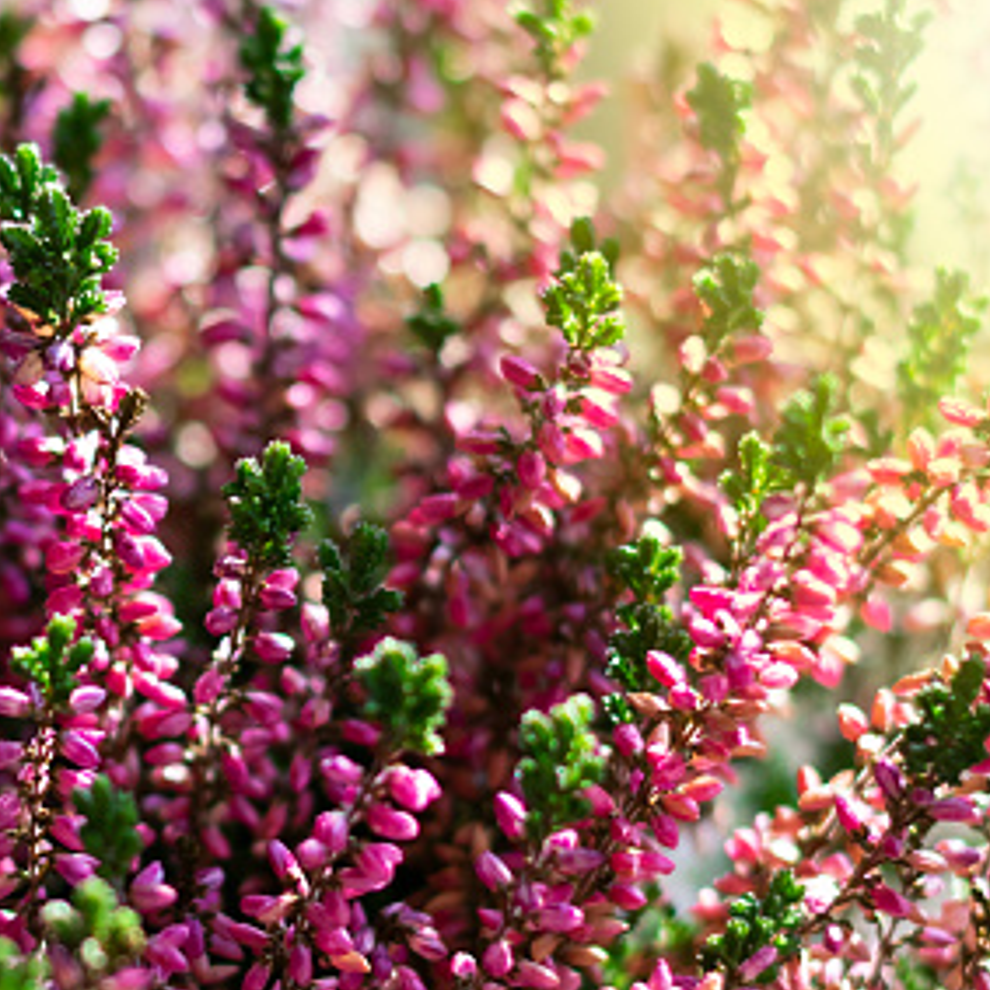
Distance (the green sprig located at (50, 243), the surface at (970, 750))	10 cm
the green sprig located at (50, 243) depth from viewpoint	20 cm
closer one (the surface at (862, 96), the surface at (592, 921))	the surface at (592, 921)
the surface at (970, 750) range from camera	21 cm
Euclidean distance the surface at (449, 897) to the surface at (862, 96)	10 cm
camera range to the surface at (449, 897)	23 cm
